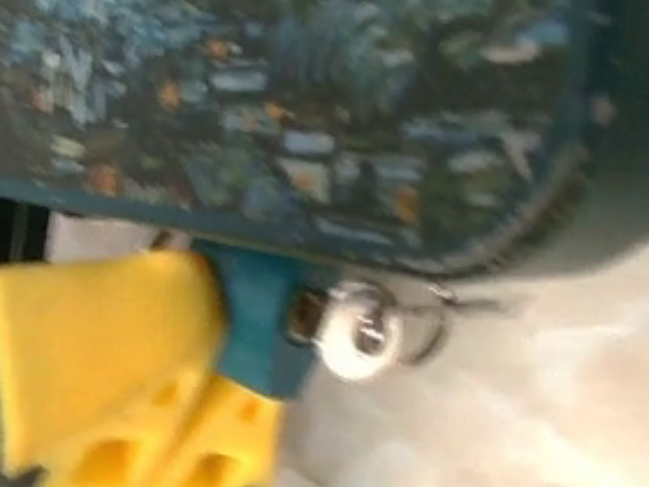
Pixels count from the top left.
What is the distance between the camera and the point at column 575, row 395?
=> 0.164 meters.
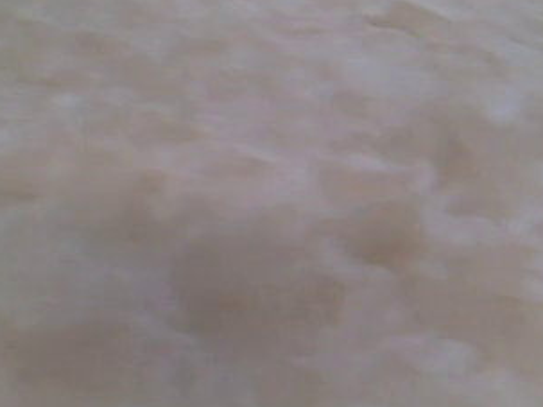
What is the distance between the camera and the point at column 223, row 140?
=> 0.341 meters.
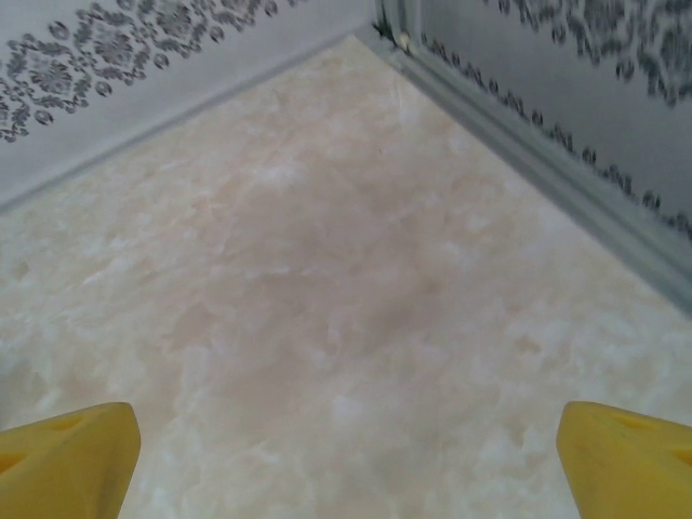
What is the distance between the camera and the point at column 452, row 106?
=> 0.369 meters.
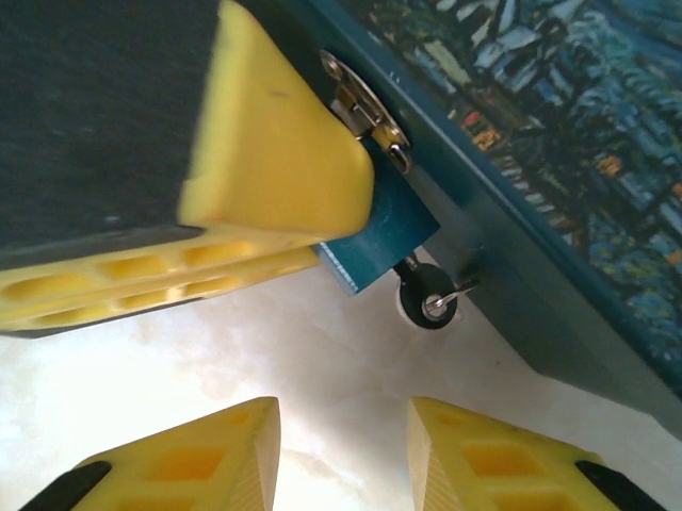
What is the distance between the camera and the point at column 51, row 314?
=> 0.071 meters.
